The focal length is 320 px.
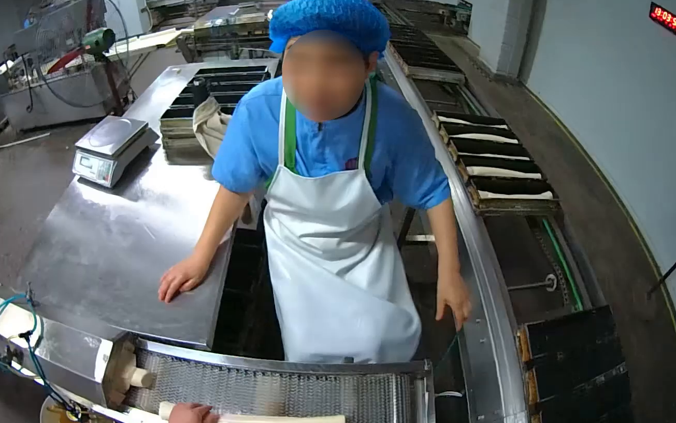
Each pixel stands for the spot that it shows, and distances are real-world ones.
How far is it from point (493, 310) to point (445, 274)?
164mm

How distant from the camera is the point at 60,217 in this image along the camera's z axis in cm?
89.1

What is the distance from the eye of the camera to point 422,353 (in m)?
1.915

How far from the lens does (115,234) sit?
842mm

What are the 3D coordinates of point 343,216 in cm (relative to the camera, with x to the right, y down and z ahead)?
(1.4, 1.1, 77.9)

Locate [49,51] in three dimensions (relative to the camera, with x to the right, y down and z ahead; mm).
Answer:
(-3516, -1996, 2342)

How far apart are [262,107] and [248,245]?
66.1 cm

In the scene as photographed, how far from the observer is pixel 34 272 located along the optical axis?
27.30 inches

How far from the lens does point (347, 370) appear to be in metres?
0.684

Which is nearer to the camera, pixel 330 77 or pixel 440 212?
pixel 330 77

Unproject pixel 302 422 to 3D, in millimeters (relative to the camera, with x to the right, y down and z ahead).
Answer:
(-54, 415, 526)

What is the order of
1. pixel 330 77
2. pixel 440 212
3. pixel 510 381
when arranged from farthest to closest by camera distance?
1. pixel 440 212
2. pixel 510 381
3. pixel 330 77

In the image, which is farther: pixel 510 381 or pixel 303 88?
pixel 510 381

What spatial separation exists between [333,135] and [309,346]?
588mm

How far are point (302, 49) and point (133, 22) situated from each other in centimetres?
503.2

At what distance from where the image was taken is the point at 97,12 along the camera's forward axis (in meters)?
2.978

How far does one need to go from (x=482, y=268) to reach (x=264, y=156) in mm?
649

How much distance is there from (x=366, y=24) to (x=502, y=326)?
0.730 metres

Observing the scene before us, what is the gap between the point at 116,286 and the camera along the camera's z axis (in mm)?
730

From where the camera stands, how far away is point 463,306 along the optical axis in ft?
2.429

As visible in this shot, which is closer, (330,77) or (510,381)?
(330,77)

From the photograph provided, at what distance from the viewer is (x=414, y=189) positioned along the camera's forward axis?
0.794 metres

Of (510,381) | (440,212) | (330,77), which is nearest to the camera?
(330,77)
